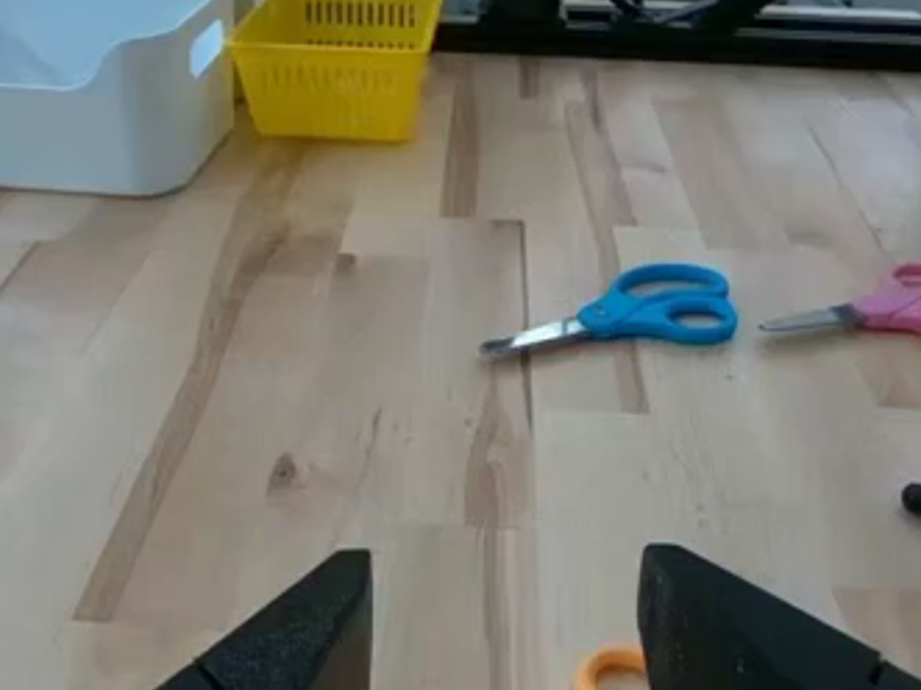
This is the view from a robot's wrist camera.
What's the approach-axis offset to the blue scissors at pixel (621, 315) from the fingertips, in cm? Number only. 27.4
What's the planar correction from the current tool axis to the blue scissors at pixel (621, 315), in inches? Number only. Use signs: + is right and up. +2.7, -1.2
